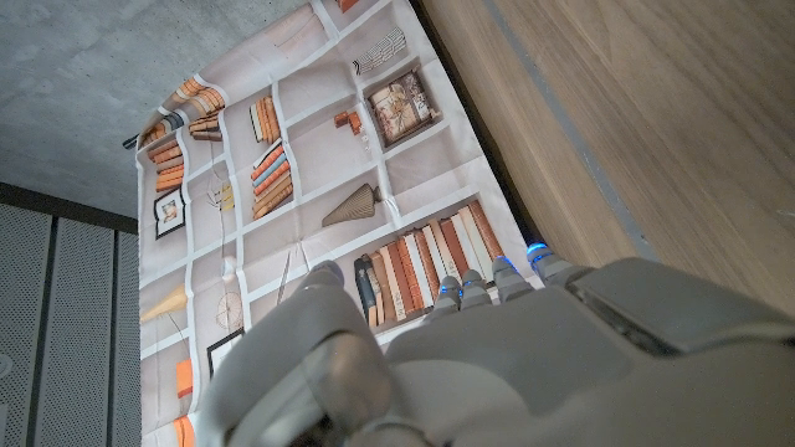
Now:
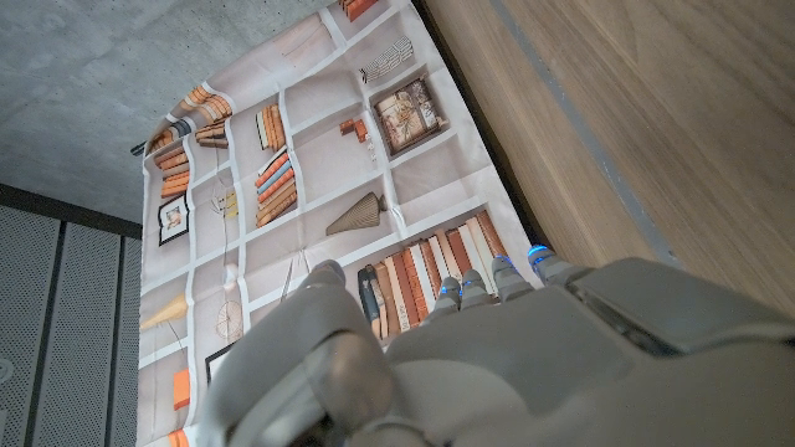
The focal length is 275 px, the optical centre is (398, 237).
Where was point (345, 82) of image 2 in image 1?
[339, 74]
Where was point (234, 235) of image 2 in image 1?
[231, 227]
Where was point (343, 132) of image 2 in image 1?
[337, 124]
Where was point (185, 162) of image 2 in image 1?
[179, 155]
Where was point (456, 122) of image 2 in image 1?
[449, 113]
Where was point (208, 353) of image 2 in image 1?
[209, 343]
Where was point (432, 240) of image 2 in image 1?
[426, 229]
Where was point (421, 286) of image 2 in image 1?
[416, 274]
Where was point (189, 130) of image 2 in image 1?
[182, 123]
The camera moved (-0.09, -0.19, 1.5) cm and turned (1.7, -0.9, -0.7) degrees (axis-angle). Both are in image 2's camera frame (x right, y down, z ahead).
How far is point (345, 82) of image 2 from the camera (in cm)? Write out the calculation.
Same point in image 1: (339, 74)
Lens distortion: small, but non-square pixels can throw off triangulation
Depth by eye ≈ 67.7 cm
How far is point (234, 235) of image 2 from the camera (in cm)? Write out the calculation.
Same point in image 1: (231, 227)
Lens distortion: small
Without the rotation = (231, 227) rotated by (-1.7, 0.9, 0.7) degrees = (237, 233)
Parallax in x = 237 - 234 = 3 px, too small to triangulate
Depth by eye ≈ 63.1 cm
